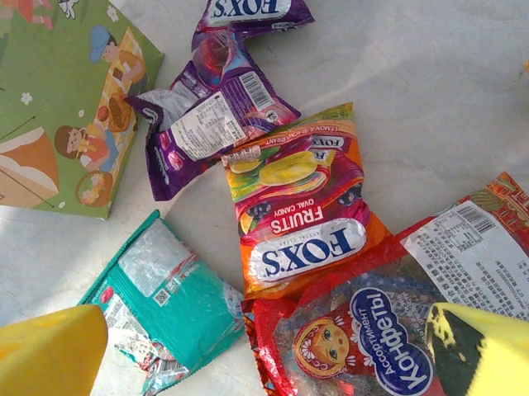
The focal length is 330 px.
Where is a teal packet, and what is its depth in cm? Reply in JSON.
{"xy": [173, 315], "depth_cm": 27.9}
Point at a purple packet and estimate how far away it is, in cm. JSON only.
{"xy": [221, 103], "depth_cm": 29.1}
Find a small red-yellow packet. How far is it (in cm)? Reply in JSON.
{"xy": [306, 219], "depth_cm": 25.8}
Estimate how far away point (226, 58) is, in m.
0.299
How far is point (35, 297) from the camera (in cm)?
37.7
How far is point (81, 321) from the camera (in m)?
0.081
